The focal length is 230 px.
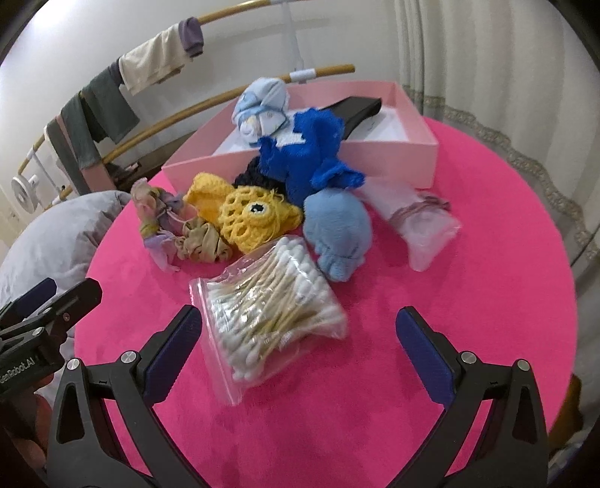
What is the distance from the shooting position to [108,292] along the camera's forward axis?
0.188 meters

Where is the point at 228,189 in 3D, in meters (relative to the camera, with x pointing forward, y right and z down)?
(0.176, -0.055, -0.042)

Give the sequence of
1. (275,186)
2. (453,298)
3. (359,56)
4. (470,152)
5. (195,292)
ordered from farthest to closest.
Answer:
(359,56), (470,152), (275,186), (195,292), (453,298)

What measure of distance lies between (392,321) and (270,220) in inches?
4.10

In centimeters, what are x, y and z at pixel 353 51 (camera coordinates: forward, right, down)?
(109.0, 35.8, -123.4)

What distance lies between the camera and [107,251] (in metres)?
0.234

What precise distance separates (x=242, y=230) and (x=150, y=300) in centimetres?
10.8

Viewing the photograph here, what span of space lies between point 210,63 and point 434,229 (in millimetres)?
1500

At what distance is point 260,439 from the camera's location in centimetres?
9.3

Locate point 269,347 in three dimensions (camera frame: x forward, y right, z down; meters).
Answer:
(0.107, -0.014, 0.053)

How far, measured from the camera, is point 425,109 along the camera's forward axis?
1.055 m

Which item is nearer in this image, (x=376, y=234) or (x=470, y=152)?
(x=376, y=234)

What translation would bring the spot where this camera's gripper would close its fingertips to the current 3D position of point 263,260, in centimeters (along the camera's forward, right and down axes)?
(0.8, -2.2, -2.6)

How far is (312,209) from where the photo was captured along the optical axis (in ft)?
0.442

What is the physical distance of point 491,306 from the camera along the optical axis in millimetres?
110

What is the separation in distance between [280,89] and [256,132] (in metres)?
0.087

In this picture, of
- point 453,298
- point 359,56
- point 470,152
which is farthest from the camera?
point 359,56

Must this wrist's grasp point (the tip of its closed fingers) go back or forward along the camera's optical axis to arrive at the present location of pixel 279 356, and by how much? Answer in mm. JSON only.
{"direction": "back", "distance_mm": 19}

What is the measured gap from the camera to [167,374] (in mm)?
69

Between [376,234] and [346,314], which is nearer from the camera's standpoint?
[346,314]

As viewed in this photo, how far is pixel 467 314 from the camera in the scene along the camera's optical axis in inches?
4.45

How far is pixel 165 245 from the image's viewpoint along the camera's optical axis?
6.46 inches

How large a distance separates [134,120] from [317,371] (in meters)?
1.364

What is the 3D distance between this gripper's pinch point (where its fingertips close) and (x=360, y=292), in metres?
0.040

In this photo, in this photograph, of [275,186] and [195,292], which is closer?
[195,292]

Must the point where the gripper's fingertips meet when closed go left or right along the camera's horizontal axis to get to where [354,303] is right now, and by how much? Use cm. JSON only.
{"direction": "right", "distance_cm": 3.4}

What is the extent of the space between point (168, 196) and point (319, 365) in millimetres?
198
